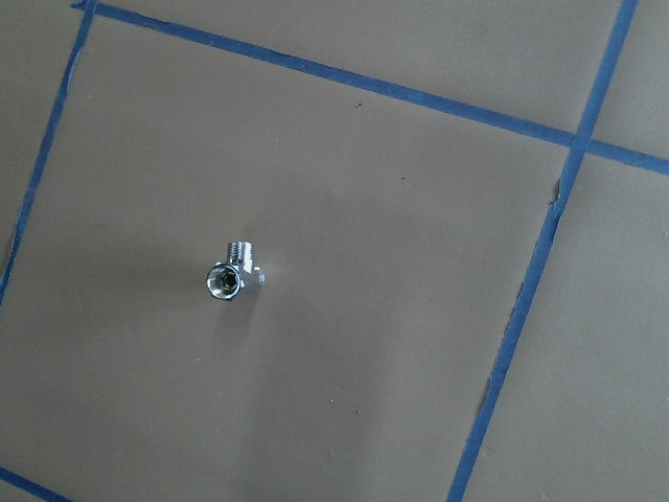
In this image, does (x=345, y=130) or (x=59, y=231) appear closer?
(x=345, y=130)

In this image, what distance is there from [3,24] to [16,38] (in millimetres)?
18

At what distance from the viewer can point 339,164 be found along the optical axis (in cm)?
36.4

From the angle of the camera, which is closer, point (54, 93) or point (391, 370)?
point (391, 370)

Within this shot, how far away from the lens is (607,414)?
0.332 m

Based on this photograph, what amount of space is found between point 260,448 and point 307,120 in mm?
252

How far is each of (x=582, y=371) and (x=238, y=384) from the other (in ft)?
0.819

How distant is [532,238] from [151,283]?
0.957 feet

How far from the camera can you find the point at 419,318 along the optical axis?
352mm

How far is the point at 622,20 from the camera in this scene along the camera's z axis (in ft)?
1.098

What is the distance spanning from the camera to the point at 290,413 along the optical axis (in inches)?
14.41

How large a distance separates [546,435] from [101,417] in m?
0.340

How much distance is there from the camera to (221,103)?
1.243 feet

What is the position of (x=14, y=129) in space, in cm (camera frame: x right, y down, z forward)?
(-27.2, -10.2, 40.7)

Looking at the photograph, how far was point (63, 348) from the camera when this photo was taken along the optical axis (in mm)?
396

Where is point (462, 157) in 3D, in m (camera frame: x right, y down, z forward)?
(0.092, -0.067, 0.350)

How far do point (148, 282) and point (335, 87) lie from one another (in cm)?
21.1

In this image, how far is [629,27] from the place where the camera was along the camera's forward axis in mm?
334

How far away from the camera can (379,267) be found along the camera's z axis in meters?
0.358

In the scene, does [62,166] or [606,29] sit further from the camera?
[62,166]

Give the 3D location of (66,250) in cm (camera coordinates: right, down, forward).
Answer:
(-22.2, 0.1, 39.7)
